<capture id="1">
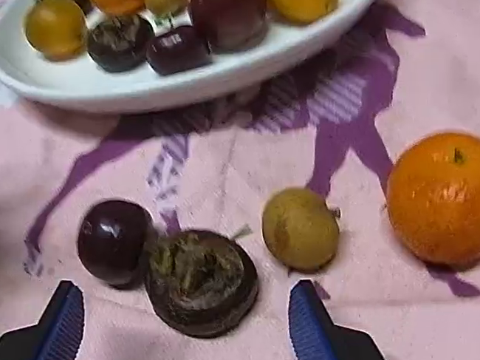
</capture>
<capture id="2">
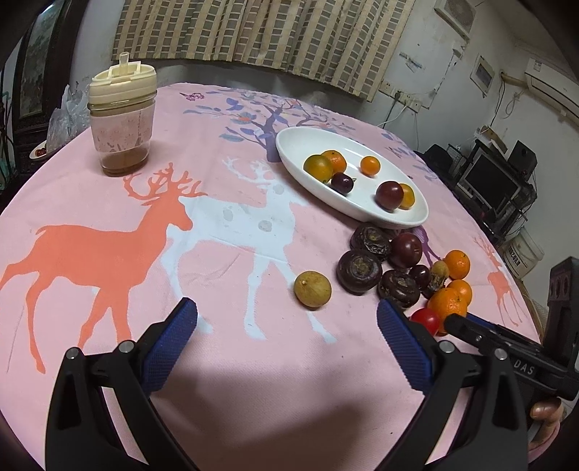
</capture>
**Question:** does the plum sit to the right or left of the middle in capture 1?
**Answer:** left

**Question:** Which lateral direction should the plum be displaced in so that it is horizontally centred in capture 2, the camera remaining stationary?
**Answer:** left

